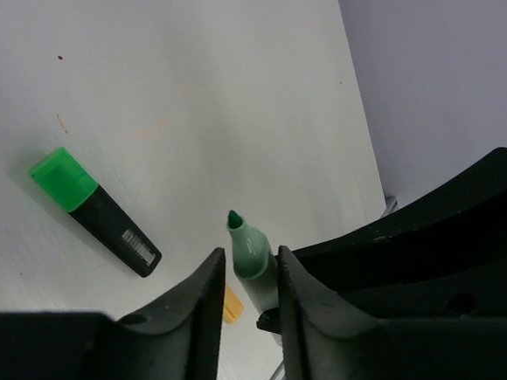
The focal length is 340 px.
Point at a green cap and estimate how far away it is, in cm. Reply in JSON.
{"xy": [58, 174], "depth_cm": 20.6}
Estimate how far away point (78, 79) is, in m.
0.23
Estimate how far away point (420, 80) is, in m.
0.66
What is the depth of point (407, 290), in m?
0.14
